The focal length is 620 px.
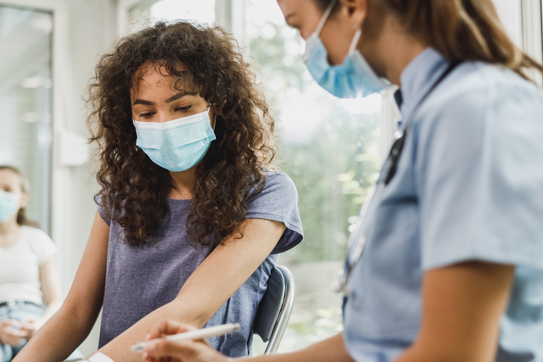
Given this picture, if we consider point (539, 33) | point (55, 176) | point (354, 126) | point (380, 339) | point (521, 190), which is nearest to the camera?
point (521, 190)

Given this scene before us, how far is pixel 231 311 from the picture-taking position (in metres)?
1.31

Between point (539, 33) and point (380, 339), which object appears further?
point (539, 33)

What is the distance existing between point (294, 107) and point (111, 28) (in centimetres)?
172

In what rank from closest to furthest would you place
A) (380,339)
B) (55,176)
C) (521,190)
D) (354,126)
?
(521,190), (380,339), (354,126), (55,176)

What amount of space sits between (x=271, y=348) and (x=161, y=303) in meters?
0.26

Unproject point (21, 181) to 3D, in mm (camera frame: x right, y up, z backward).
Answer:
(-1155, -2, -2900)

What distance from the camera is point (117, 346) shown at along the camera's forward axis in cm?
119

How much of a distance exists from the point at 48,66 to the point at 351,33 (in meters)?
3.04

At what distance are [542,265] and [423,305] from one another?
4.6 inches

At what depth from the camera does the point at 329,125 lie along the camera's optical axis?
2110 mm

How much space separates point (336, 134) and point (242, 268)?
95 centimetres

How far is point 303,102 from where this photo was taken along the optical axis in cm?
220

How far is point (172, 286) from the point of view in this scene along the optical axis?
1.33 metres

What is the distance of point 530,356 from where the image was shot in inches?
25.0

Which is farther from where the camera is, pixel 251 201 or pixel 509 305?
pixel 251 201

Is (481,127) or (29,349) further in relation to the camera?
(29,349)

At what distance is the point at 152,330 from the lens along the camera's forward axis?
882mm

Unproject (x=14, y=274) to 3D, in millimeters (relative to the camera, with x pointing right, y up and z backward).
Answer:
(-1117, -408, -2721)

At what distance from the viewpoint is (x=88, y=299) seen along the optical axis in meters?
1.47

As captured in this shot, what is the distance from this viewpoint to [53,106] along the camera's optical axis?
341 centimetres

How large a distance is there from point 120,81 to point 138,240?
379mm

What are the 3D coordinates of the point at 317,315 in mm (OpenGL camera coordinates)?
(159, -464, -2133)
